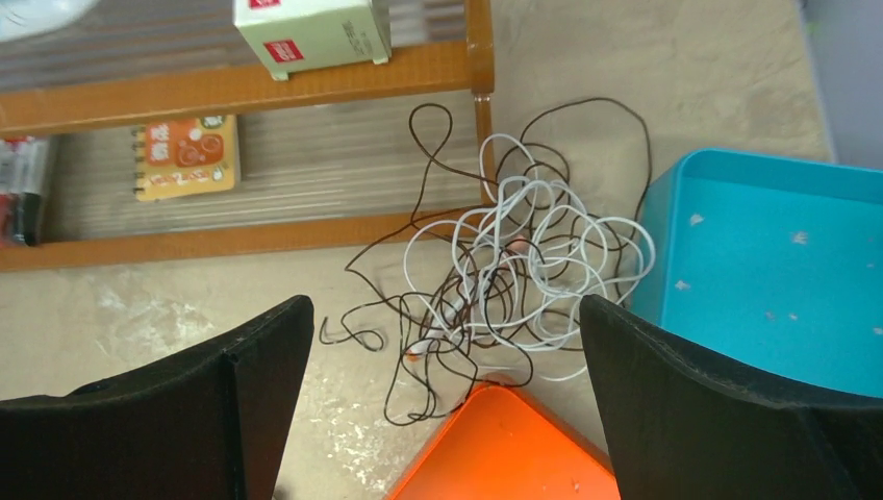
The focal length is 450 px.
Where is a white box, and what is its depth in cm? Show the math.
Location: (302, 33)
Edges: (246, 40), (389, 40)
Apparent span = 389 - 246 = 143 px
True span ≈ 5.7 cm
Distance from the camera = focal length · true span / apparent span = 450 · 5.7 / 143 = 17.9 cm
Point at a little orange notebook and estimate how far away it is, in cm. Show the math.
Location: (185, 148)
Edges: (137, 163), (237, 152)
Apparent span = √((237 - 137)² + (163 - 152)²) = 101 px
True span ≈ 8.1 cm
Distance from the camera = focal length · true span / apparent span = 450 · 8.1 / 101 = 36.1 cm
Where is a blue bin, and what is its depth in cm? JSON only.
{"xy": [761, 286], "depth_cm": 32.0}
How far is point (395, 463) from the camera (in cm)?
32.8
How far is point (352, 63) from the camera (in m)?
0.198
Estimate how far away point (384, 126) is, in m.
0.365
